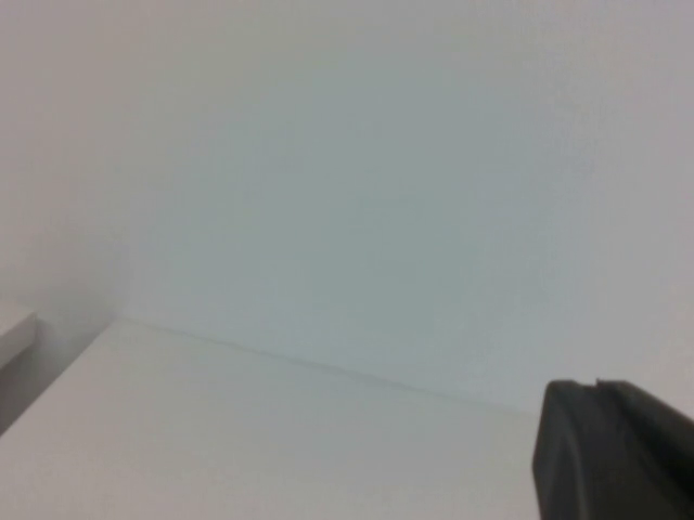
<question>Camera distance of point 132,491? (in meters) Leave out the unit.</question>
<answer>0.384</answer>
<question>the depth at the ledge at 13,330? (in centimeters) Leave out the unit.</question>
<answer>55.1</answer>
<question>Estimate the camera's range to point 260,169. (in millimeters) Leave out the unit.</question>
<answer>539</answer>
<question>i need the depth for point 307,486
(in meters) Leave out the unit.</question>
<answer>0.417</answer>
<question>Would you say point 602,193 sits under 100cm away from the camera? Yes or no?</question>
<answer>yes</answer>
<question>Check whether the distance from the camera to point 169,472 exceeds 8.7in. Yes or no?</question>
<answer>yes</answer>
